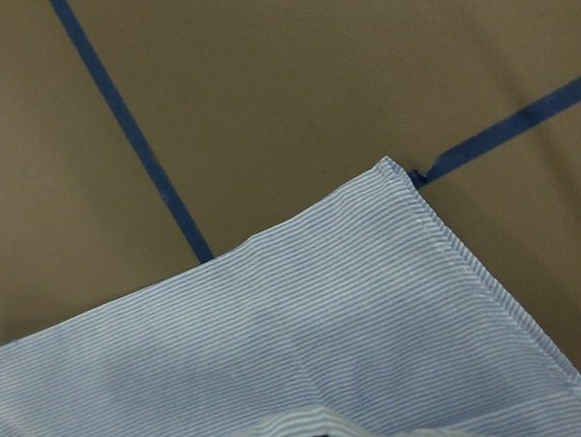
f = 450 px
Question: Say the depth of the point at (21, 405). No need to be exact. Don't use digits.
Answer: thirty centimetres

Question: Check if the point at (249, 434) is closer to camera than the point at (167, 316). Answer yes or no.
Answer: yes

Question: Depth-wise, how much farther is the point at (99, 244) than the point at (383, 275)? No need to be exact. Don't use digits.
Answer: five centimetres

